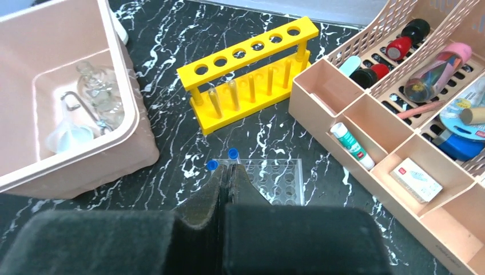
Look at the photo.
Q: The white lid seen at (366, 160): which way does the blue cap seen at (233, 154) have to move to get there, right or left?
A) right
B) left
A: A
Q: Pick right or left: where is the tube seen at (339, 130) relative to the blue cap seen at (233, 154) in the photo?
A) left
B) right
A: B
